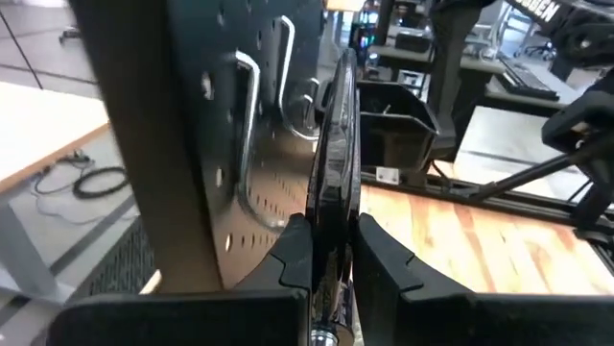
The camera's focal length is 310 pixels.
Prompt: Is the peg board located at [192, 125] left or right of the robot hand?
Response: left

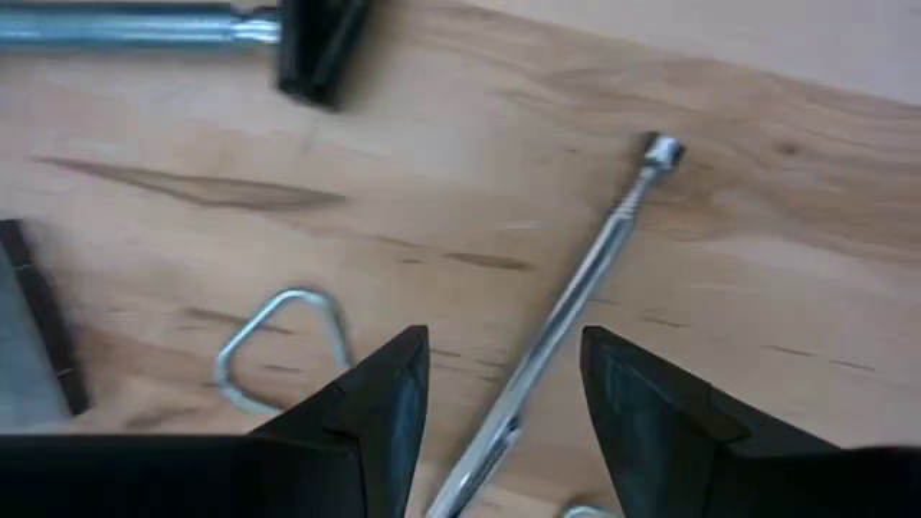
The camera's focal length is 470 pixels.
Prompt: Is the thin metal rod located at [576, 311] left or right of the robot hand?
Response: right

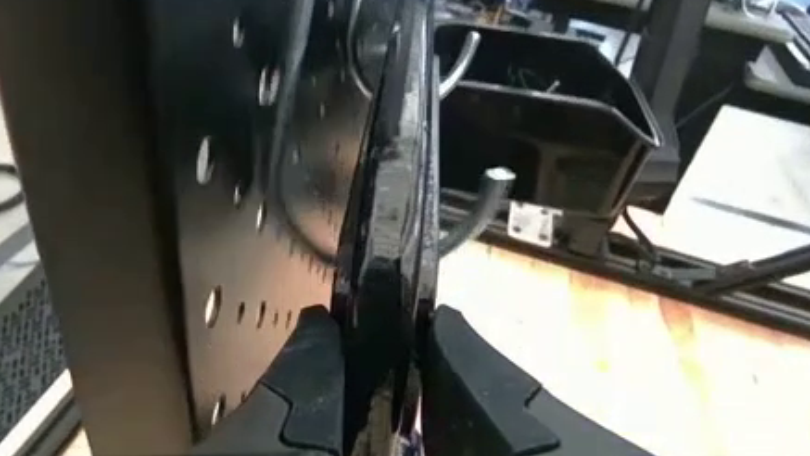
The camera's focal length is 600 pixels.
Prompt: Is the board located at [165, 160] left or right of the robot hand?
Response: left

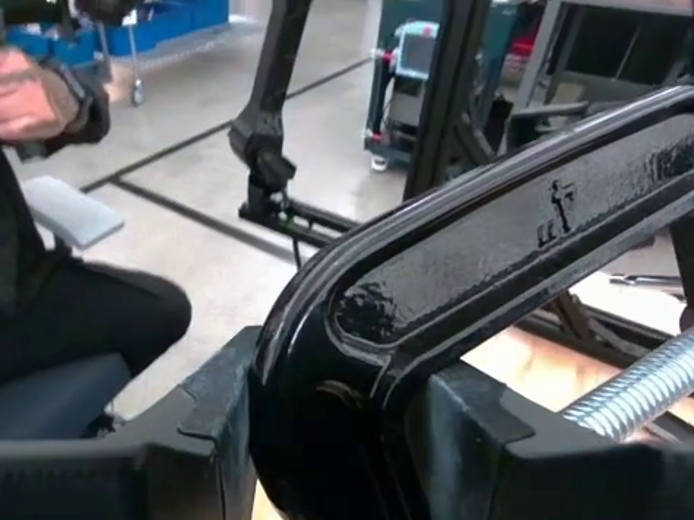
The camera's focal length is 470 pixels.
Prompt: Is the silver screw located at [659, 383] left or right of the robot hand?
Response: right

